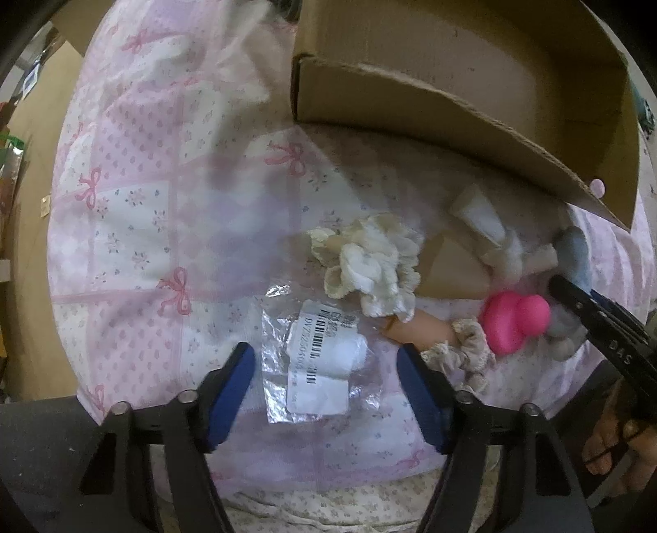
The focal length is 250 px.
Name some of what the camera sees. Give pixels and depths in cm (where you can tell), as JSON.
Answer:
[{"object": "floor", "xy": [28, 173]}, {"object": "clear plastic packet", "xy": [318, 367]}, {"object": "pink rubber duck", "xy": [513, 320], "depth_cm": 13.2}, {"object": "cream scrunchie", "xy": [369, 264], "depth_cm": 9.0}, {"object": "beige lace scrunchie", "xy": [462, 346]}]

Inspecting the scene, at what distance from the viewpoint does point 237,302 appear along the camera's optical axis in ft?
0.389

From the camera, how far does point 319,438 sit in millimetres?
116

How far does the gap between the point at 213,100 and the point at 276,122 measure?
0.038 meters

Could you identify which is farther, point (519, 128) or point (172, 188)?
point (519, 128)

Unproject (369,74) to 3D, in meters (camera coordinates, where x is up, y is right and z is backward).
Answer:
(0.051, 0.011, -0.048)

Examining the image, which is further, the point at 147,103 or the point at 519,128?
the point at 519,128

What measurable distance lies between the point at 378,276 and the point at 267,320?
6.1cm

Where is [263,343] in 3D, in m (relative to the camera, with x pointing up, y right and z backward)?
(-0.032, -0.031, -0.119)

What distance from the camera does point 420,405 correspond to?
8.2cm

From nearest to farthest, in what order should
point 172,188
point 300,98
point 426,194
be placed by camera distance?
point 300,98
point 172,188
point 426,194

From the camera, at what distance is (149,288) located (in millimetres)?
110

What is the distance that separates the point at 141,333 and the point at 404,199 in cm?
16.1

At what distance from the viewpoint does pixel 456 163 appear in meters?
0.132

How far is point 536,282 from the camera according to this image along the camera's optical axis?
15.3 centimetres

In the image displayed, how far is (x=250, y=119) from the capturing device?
0.360 ft

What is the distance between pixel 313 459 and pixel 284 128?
7.31 inches

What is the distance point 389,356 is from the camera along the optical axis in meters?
0.133
